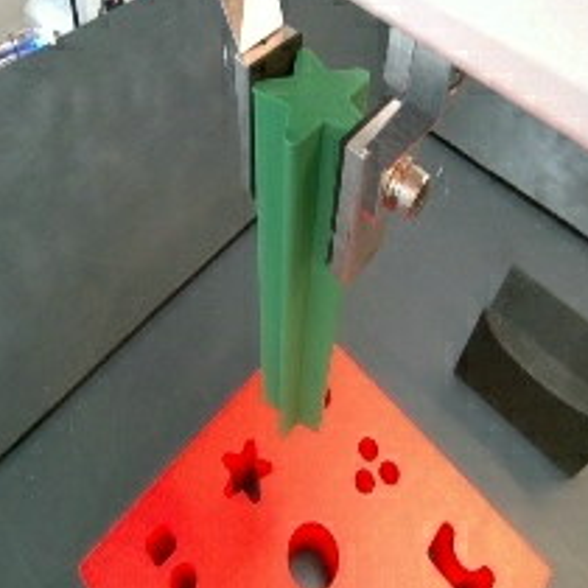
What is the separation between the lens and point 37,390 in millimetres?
380

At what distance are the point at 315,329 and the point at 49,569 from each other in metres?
0.29

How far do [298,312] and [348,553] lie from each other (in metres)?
0.19

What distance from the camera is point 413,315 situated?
467mm

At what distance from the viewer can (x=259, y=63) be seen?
128mm

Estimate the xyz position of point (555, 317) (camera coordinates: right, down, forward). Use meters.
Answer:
(0.259, 0.018, 0.440)

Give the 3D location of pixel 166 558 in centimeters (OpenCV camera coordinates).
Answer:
(-9.7, 15.1, 32.6)

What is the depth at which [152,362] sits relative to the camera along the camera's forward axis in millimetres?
426

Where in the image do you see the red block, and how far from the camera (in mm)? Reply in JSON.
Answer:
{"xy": [197, 541], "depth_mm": 303}

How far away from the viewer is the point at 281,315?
17.0 centimetres

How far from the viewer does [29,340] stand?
1.220 ft

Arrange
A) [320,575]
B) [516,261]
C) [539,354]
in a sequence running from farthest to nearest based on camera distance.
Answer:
[516,261]
[539,354]
[320,575]

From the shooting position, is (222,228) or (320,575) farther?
(222,228)

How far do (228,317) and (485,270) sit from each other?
292 millimetres

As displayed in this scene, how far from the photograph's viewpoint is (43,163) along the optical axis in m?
0.37

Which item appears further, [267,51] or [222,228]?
[222,228]

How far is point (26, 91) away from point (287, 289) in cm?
32.1

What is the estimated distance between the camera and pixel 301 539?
0.33 m
